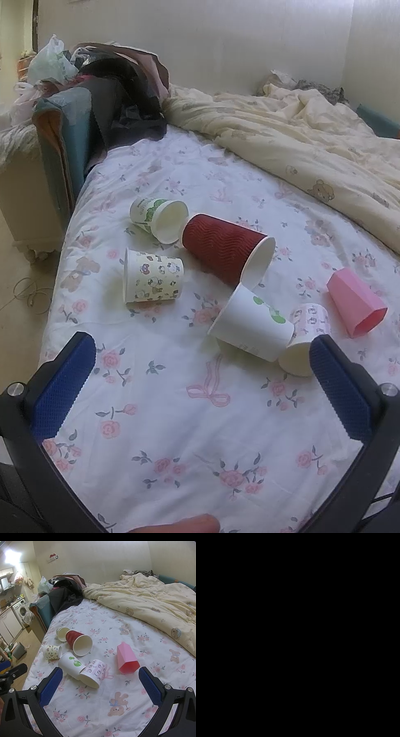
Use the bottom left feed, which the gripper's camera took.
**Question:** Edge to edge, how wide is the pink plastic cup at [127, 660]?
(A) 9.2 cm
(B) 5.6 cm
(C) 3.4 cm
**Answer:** (B) 5.6 cm

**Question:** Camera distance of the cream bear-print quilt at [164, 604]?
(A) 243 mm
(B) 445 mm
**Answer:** (B) 445 mm

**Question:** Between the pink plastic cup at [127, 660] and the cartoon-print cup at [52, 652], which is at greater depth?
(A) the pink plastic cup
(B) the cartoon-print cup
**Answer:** (B) the cartoon-print cup

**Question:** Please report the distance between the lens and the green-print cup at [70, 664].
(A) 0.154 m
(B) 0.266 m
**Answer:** (B) 0.266 m

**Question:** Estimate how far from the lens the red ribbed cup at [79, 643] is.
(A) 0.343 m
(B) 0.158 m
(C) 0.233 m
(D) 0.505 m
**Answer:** (A) 0.343 m

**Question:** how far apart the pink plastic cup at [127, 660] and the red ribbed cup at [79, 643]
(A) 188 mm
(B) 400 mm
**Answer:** (A) 188 mm

